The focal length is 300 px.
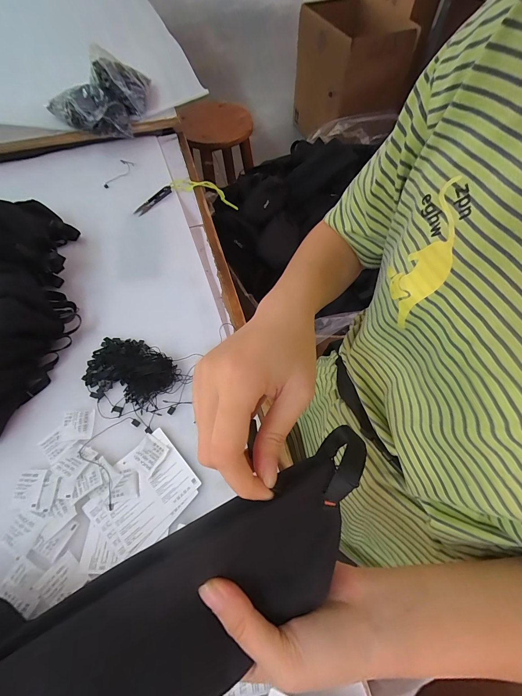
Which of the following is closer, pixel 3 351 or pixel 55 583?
pixel 55 583

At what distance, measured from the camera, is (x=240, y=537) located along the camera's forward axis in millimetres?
174

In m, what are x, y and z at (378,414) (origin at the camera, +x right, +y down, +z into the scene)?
(0.114, 0.065, 0.291)

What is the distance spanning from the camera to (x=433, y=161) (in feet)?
0.684

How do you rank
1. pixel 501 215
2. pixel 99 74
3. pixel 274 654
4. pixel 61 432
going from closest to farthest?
pixel 274 654, pixel 501 215, pixel 61 432, pixel 99 74

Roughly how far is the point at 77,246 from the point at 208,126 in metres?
0.719

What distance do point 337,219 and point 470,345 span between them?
18.9 centimetres

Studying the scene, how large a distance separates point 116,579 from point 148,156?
0.772 metres

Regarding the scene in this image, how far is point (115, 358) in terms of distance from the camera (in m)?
0.422

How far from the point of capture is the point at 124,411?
0.396 meters

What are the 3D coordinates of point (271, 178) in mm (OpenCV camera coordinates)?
(29, -444, 786)

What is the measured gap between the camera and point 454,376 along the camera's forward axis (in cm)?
21.6

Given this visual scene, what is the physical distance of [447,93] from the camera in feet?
0.626

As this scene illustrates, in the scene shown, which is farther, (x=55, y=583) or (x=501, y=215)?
(x=55, y=583)

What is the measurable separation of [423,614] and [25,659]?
223mm

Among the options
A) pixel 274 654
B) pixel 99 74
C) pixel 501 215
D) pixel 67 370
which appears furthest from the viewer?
pixel 99 74

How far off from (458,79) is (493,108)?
1.26 inches

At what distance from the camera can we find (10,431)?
0.382m

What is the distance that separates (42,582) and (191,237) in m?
0.512

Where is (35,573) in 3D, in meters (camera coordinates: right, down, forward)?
(-0.233, 0.233, 0.310)

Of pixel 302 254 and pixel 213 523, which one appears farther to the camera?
pixel 302 254

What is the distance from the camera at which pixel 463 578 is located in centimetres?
21.7

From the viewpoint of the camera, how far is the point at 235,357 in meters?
0.171
